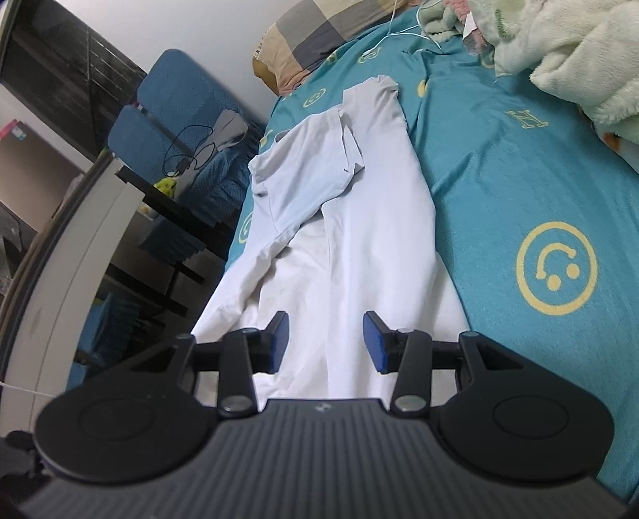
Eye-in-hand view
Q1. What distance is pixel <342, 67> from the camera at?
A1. 67.6 centimeters

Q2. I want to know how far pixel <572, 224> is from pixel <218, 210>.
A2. 121.8 centimeters

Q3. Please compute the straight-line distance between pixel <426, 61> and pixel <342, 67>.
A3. 30.8 centimeters

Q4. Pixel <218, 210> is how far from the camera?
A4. 119.5 centimeters

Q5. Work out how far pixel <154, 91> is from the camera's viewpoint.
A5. 109.8 centimeters

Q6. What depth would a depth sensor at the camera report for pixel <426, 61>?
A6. 43.9 centimeters

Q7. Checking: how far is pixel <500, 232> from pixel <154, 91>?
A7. 150.1 centimeters

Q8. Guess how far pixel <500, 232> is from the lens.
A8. 21.5 centimeters

